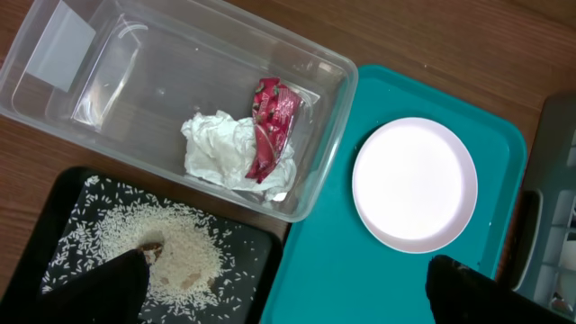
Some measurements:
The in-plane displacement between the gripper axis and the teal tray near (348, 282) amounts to 8.2 cm right and 24.9 cm down.
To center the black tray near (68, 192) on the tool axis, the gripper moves 26.8 cm left and 11.5 cm down.
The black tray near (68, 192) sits 37.1 cm from the gripper's fingertips.
